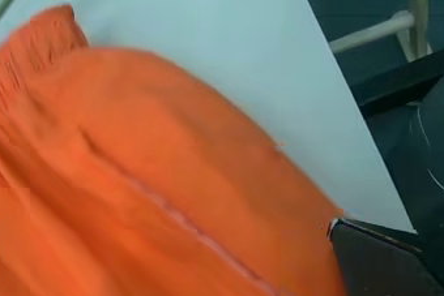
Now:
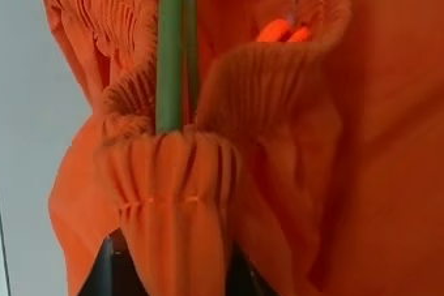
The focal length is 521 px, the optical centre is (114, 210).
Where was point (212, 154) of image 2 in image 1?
moved
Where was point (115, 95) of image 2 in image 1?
moved
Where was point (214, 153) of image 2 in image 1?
moved
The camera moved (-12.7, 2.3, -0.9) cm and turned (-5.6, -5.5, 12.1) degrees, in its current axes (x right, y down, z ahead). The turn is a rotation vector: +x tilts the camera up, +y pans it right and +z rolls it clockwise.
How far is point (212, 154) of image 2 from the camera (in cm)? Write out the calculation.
Same point in image 1: it moved, so can't triangulate
Depth ~ 6.6 cm
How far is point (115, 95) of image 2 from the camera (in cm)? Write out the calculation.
Same point in image 1: it moved, so can't triangulate
Depth ~ 8.5 cm
